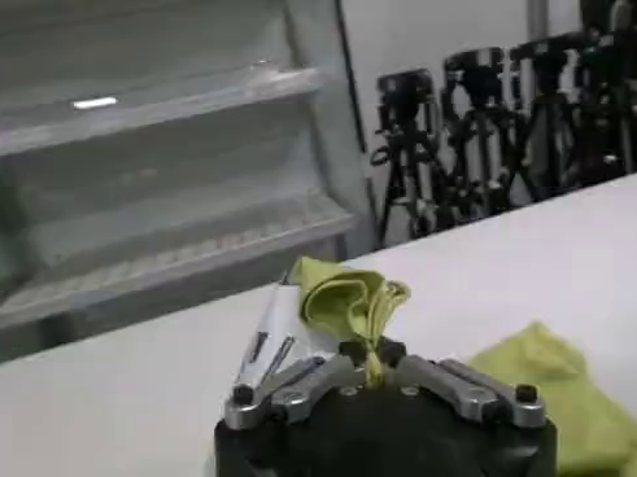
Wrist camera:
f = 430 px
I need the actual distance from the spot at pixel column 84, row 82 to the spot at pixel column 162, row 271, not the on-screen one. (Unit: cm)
approximately 63.6 cm

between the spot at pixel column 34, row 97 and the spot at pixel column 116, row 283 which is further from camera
the spot at pixel column 34, row 97

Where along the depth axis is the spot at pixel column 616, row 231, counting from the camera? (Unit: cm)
approximately 56.0 cm

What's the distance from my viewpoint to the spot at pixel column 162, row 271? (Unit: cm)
approximately 104.9 cm

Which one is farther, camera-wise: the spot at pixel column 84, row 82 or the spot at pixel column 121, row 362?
the spot at pixel column 84, row 82

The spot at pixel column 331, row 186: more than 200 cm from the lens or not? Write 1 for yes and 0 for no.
0

